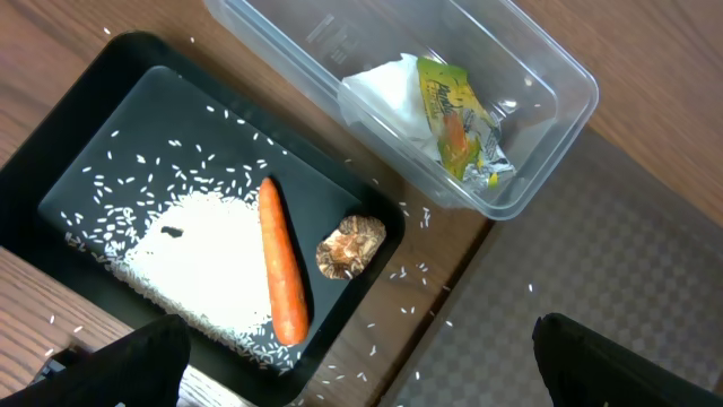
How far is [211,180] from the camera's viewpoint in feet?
1.039

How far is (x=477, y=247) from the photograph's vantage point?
34.4 cm

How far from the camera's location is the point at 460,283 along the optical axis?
1.104ft

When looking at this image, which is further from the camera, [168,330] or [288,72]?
[288,72]

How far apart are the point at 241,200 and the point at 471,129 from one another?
0.653 ft

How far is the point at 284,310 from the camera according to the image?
0.294 metres

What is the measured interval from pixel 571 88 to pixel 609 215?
0.518ft

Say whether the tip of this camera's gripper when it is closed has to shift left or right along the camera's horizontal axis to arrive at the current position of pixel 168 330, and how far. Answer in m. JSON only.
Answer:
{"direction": "left", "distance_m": 0.045}

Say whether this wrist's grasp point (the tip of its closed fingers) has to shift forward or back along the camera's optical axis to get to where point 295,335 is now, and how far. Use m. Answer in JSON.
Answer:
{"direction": "forward", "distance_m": 0.197}

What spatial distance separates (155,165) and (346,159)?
0.539ft

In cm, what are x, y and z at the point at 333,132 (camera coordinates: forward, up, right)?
(33.5, 6.5, -2.7)

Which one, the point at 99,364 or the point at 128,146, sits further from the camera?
the point at 128,146

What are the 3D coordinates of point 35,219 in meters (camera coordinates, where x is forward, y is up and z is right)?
(0.299, -0.013, -0.271)

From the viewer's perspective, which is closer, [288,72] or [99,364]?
[99,364]

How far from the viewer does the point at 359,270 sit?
29.9 centimetres

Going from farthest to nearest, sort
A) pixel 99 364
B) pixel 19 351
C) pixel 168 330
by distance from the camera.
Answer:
1. pixel 19 351
2. pixel 168 330
3. pixel 99 364

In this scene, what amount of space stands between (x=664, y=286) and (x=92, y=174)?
0.543 meters

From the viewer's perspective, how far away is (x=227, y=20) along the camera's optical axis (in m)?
0.311

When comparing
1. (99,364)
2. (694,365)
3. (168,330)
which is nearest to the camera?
(99,364)

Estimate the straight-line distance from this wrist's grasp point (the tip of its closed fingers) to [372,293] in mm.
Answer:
238

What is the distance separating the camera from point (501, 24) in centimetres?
27.5

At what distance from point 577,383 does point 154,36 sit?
0.377 metres

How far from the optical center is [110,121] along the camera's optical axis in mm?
311

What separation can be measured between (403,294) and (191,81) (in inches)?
10.49

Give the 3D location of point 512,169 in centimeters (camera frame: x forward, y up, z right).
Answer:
(27.4, 2.6, 11.1)

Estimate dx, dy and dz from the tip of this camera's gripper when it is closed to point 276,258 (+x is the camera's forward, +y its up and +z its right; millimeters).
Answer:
(204, -11, -70)

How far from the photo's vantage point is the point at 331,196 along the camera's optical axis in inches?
12.92
